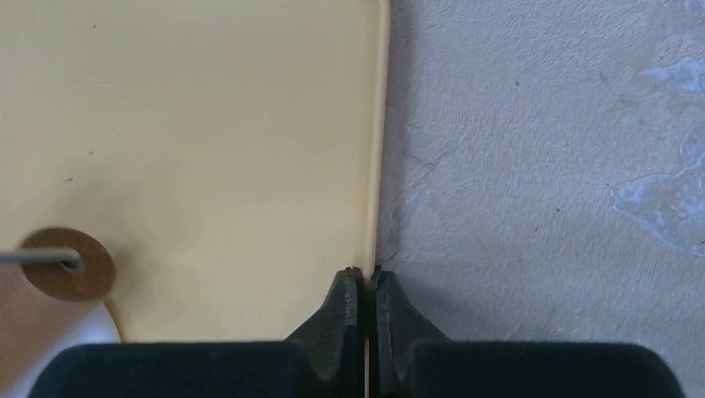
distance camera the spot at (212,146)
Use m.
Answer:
~0.161 metres.
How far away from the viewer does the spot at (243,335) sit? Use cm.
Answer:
~16.8 centimetres.
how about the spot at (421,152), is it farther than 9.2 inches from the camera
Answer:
No.
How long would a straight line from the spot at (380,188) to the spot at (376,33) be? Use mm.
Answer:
~49 millimetres.
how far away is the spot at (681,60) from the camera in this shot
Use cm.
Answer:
~12.6 centimetres.
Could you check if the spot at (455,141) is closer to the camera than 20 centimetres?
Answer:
Yes.
